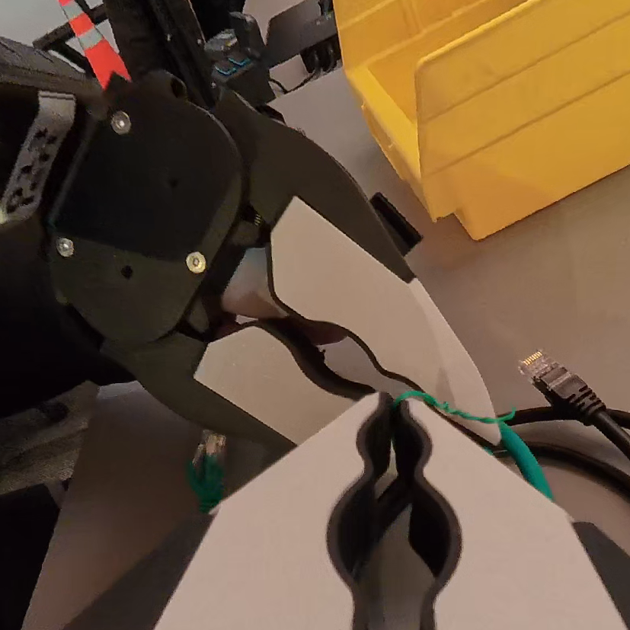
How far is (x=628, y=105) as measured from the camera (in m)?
0.33

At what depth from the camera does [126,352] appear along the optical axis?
0.21 m

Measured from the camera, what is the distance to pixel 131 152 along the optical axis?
201 millimetres

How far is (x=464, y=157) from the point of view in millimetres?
327

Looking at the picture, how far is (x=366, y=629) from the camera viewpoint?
69 millimetres

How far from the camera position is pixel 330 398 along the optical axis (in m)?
0.19

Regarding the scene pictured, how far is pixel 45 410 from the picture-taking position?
1876 millimetres
